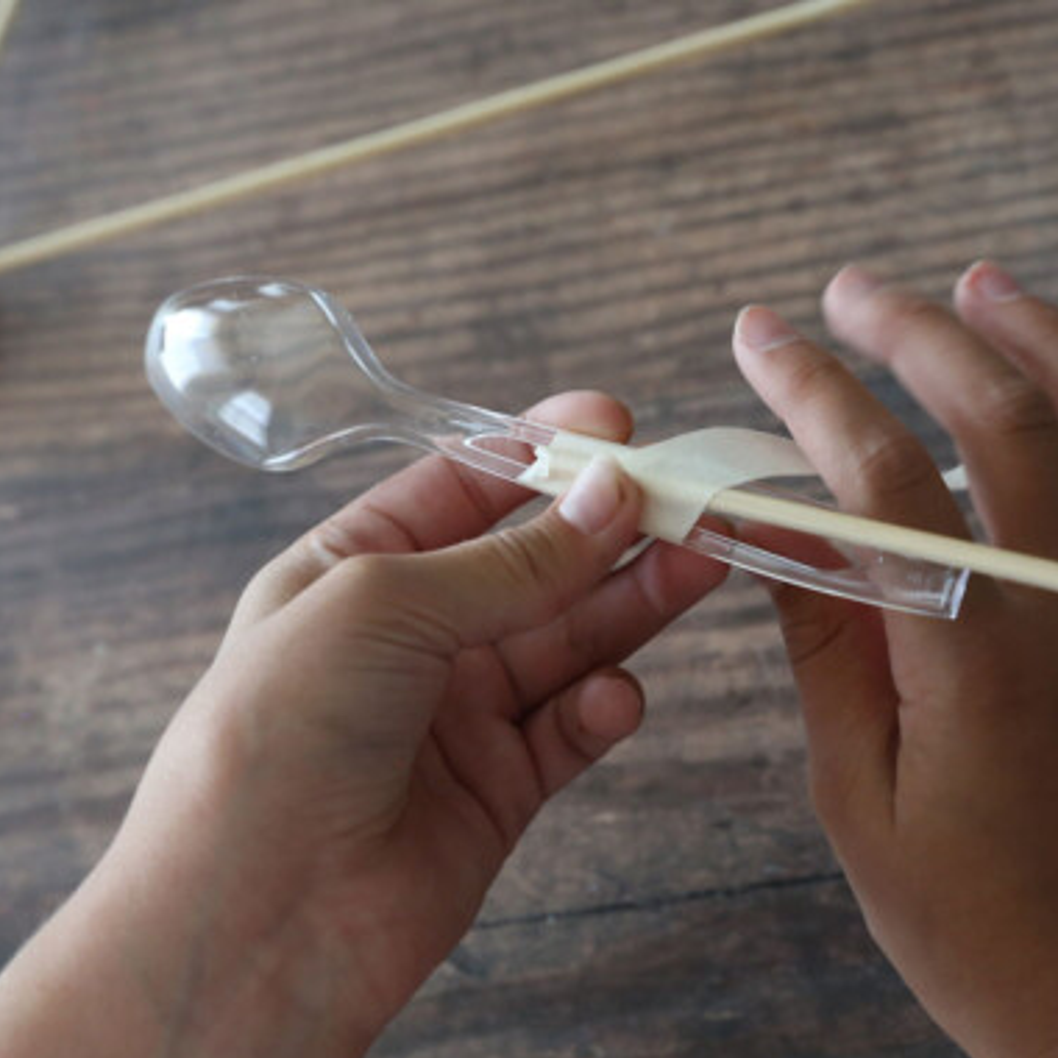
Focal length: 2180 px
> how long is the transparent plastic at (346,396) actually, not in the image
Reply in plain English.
The true length of the transparent plastic at (346,396), not its pixel size, is 0.150 metres.
